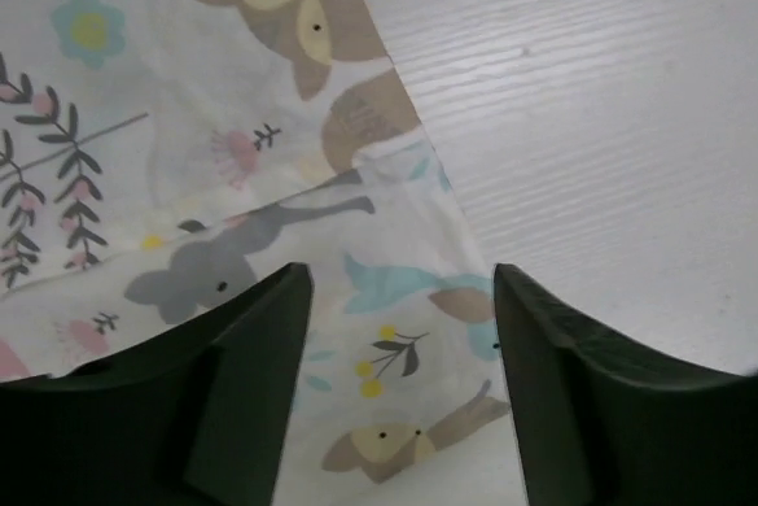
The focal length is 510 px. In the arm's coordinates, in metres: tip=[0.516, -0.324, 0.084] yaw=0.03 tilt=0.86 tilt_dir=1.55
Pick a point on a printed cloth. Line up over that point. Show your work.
Printed cloth: at (402, 379)
Where the gripper would land: (396, 252)
Gap right in the picture ≈ 0.002 m
Gap up in the picture ≈ -0.054 m
Picture right, in the arm's axes = (cos(yaw), sin(yaw)) = (cos(0.03), sin(0.03)) = (1.000, 0.030)
Picture up, in the arm's axes = (-sin(yaw), cos(yaw)) = (-0.030, 1.000)
Move = gap right × picture right + gap up × picture up = 0.002 × (1.000, 0.030) + (-0.054) × (-0.030, 1.000) = (0.004, -0.054) m
Target = tip + move = (0.516, -0.324) + (0.004, -0.054) = (0.520, -0.378) m
Distance to move = √(0.004² + (-0.054)²) = 0.054 m
Already lined up (within 0.02 m)? 0.054 ≥ 0.02, so no
